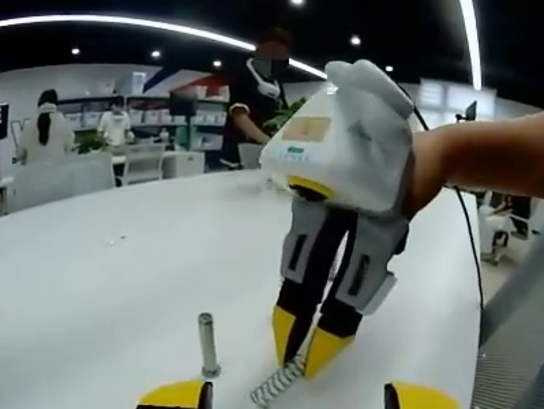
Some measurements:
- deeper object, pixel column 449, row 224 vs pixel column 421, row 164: Pixel column 449, row 224.
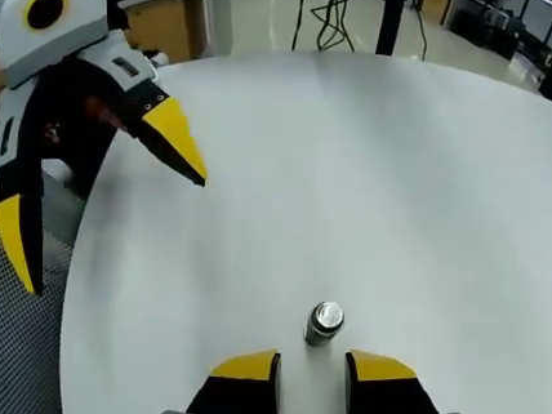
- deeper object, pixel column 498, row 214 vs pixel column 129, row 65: Pixel column 498, row 214.
